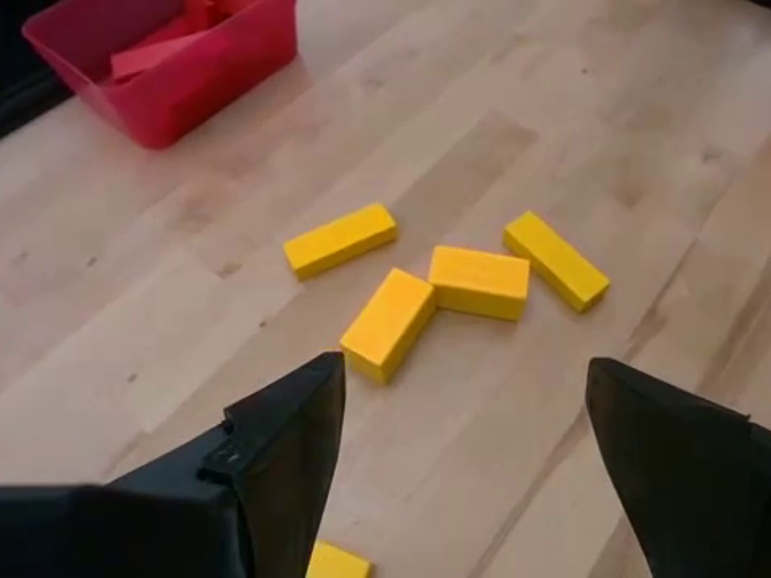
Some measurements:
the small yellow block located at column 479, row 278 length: 6.0 centimeters.
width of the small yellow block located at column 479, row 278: 3.9 centimeters.
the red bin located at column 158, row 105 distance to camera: 38.9 centimeters.
